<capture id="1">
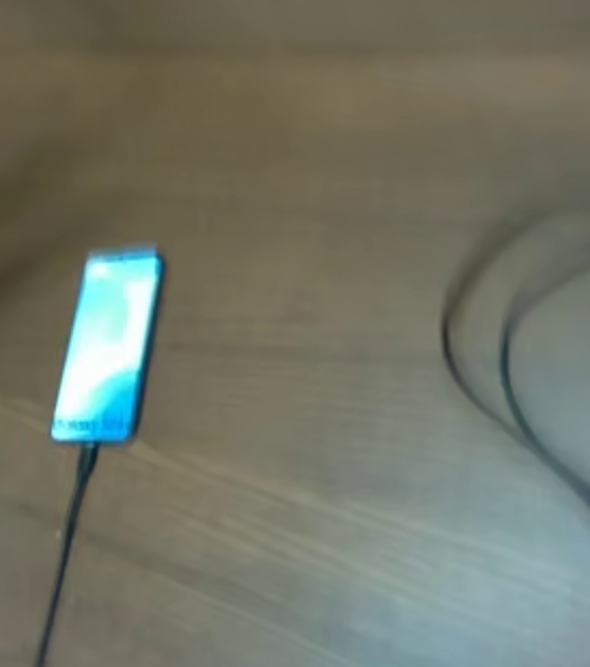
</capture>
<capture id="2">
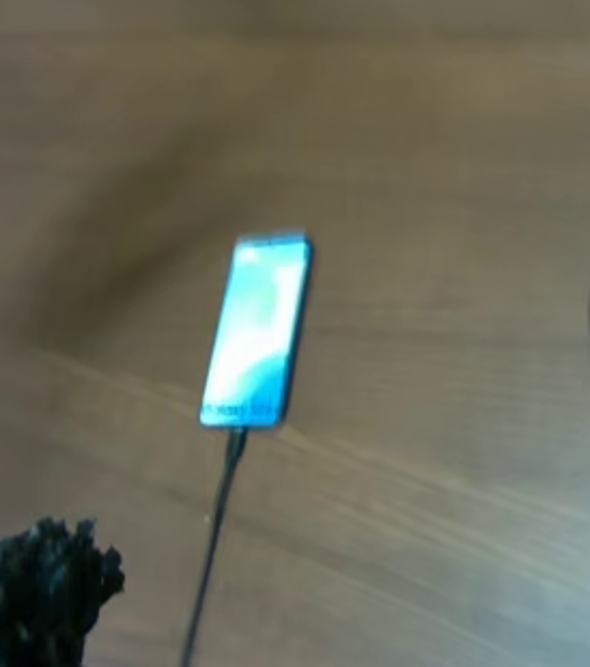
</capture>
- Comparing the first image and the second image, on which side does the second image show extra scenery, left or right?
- left
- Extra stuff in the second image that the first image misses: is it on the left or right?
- left
